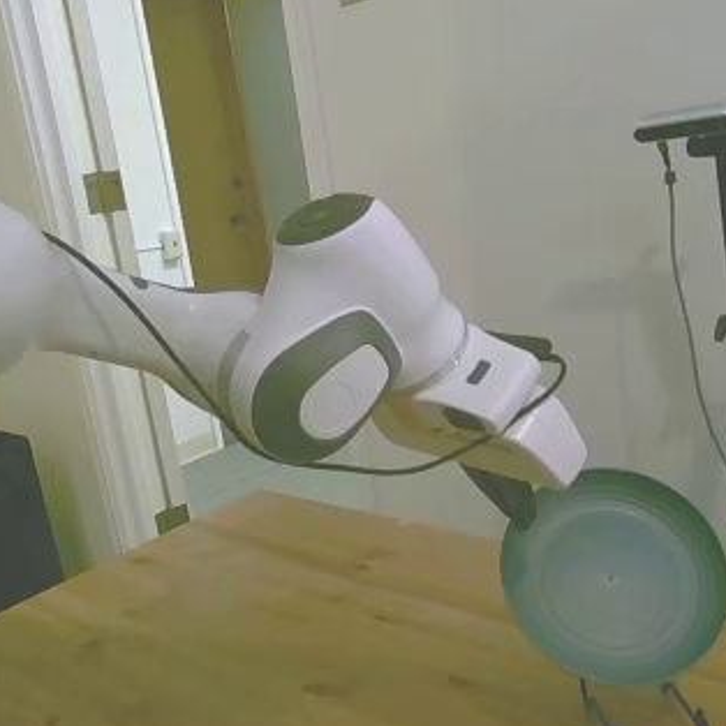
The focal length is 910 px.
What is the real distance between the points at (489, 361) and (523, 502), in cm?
17.5
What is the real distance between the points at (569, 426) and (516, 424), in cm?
4.5
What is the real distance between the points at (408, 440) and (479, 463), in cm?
8.0
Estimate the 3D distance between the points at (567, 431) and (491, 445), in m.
0.060
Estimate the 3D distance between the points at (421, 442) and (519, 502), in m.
0.097
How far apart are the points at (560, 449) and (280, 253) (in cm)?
24.1
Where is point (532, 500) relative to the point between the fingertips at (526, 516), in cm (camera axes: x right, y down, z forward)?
0.4, -1.6, -1.6
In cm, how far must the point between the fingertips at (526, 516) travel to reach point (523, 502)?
3.3
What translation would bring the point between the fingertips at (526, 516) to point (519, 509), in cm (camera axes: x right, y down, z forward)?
-1.0, -1.0, -3.1
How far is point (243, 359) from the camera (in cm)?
58.4
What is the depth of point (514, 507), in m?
0.768
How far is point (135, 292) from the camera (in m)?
0.614
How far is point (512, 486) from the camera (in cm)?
74.8
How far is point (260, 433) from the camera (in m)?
0.577
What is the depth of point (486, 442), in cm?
68.7
